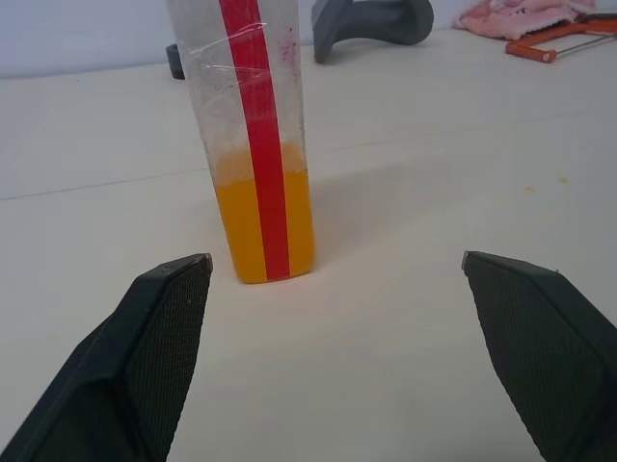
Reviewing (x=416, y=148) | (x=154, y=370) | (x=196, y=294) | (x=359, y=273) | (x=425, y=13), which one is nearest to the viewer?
(x=154, y=370)

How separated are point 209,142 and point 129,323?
0.353 ft

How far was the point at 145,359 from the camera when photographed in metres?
0.063

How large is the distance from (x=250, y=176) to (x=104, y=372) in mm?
118

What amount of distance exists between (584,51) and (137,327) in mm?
623

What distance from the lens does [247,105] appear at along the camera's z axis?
0.493ft

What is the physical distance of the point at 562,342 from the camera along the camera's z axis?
66 mm

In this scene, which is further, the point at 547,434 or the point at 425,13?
the point at 425,13

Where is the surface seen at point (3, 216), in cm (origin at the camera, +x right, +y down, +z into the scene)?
(-21.2, -1.1, 26.1)

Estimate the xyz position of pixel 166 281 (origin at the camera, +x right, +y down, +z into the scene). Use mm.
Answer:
(-28, 10, 76)

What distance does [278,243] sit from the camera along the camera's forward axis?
18.6cm

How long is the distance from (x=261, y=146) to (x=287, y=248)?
0.175 ft

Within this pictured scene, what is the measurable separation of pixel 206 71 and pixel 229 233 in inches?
2.82

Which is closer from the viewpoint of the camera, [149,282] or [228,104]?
[149,282]

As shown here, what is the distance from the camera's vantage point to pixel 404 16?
534 mm

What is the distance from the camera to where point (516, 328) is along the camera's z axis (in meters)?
0.079

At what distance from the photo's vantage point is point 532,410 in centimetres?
7.4

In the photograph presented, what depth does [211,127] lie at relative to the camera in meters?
0.154

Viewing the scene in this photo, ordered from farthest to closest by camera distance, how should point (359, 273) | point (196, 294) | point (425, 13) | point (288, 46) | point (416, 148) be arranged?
point (425, 13) > point (416, 148) > point (359, 273) > point (288, 46) > point (196, 294)

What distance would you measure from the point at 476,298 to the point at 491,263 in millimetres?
12

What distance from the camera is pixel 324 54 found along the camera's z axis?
1.634ft

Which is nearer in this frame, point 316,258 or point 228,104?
point 228,104

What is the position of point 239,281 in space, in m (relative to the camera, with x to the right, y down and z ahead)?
(-0.036, 0.026, 0.198)
